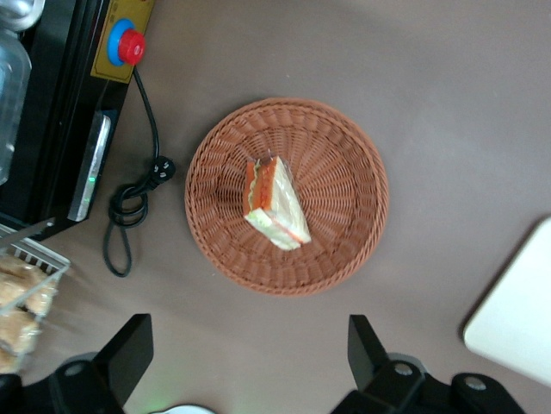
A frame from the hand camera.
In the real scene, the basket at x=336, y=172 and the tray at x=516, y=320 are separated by forty-one centimetres, point to point.
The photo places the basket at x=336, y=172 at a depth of fifty centimetres.
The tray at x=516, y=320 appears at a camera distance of fifty-seven centimetres.
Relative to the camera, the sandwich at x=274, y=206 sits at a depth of forty-one centimetres.
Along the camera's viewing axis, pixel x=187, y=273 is fifty-eight centimetres out.
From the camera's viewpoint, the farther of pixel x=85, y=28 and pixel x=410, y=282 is pixel x=410, y=282.
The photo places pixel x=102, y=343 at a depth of sixty-two centimetres.
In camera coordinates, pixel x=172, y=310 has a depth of sixty centimetres.
